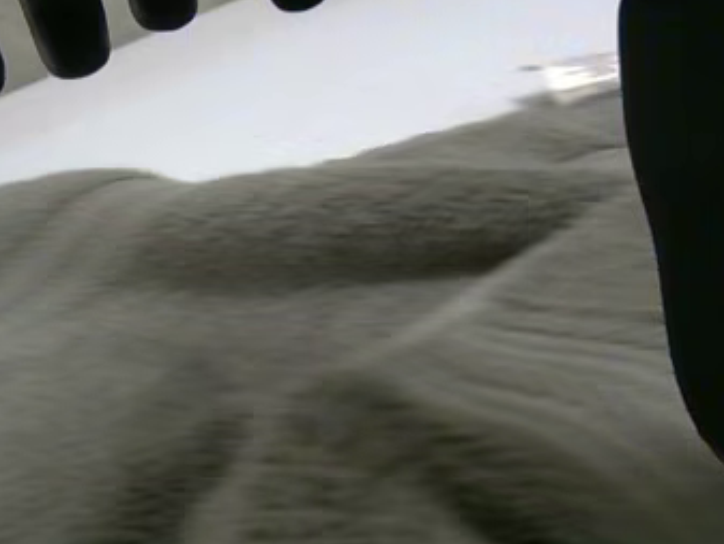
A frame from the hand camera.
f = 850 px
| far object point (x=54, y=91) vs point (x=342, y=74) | Point (x=54, y=91) |
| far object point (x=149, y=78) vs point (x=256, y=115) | Point (x=149, y=78) |
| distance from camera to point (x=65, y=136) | 552 millimeters |
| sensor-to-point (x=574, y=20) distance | 556 millimeters |
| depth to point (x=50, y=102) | 621 millimeters |
